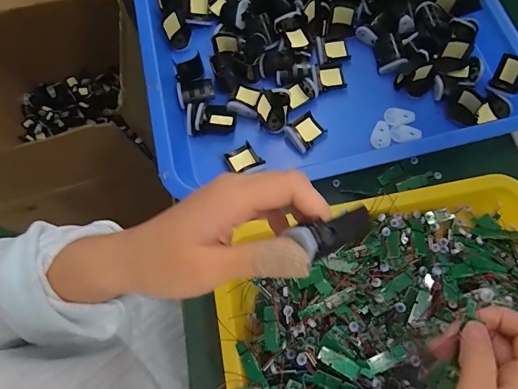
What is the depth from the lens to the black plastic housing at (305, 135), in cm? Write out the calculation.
Edge pixels: (291, 143), (316, 121)
Real size across the line of sight ≈ 3.9 cm
Size in the image = √((316 - 291)² + (143 - 121)²) = 33 px
Focal length ≈ 370 px
Distance from the camera = focal length · real size / size in the image = 370 · 3.9 / 33 = 43.7 cm
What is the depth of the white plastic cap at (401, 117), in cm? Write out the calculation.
Edge pixels: (383, 117), (415, 117)
Real size across the line of sight ≈ 3.8 cm
Size in the image = 415 - 383 = 32 px
Distance from the camera = focal length · real size / size in the image = 370 · 3.8 / 32 = 43.9 cm
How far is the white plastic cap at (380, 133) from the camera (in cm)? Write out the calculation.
Edge pixels: (380, 120), (380, 148)
Real size across the line of sight ≈ 3.2 cm
Size in the image = 148 - 120 = 28 px
Distance from the camera = focal length · real size / size in the image = 370 · 3.2 / 28 = 42.3 cm
